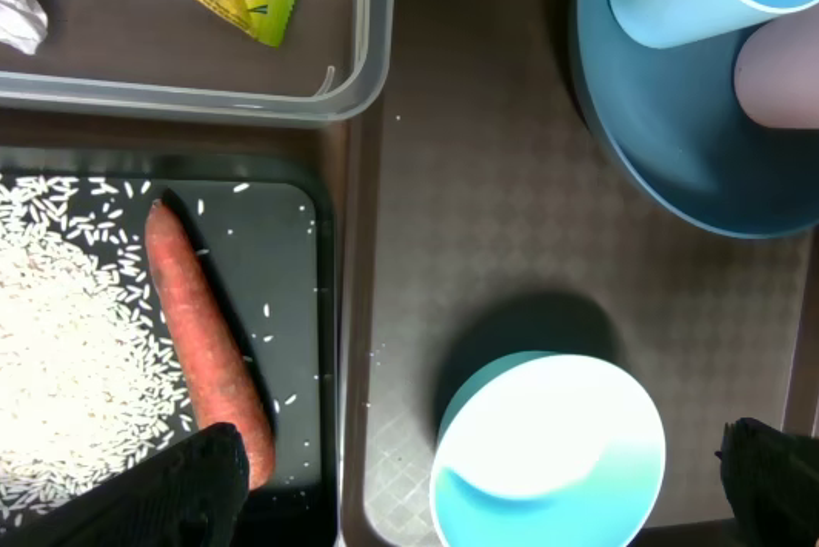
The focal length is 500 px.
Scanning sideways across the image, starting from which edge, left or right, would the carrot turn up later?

right

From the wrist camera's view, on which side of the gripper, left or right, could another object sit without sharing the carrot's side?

right

